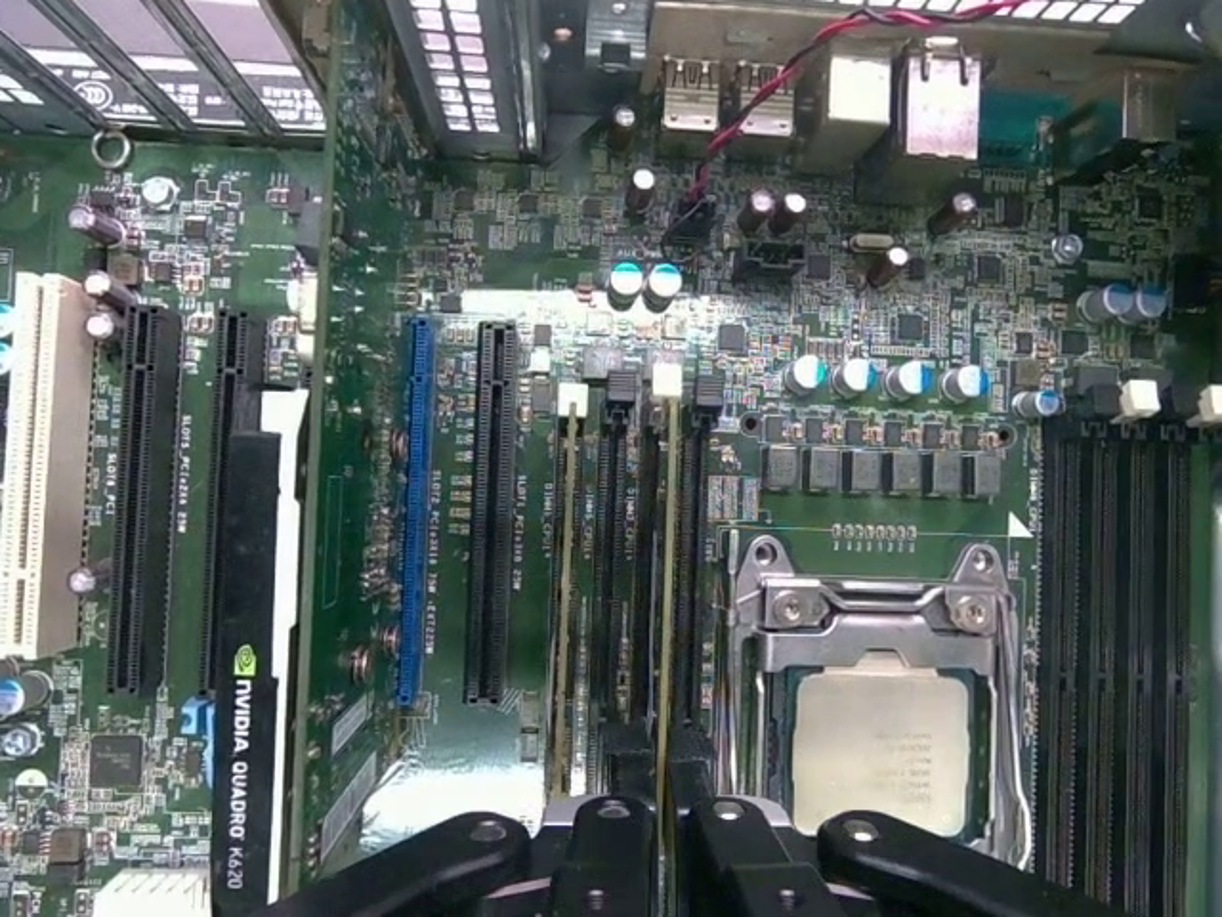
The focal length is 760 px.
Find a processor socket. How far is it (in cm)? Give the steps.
Position in the image: (881, 747)
Edge pixels: (718, 692), (1021, 705)
Size in pixels = sqrt((1021 - 718)**2 + (705 - 692)**2) = 303 px
Actual size ~ 7.6 cm
Distance from the camera = focal length * actual size / size in pixels = 760 * 7.6 / 303 = 19.1 cm
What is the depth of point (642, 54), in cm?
16.6
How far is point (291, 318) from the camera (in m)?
0.184
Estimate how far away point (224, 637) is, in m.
0.114
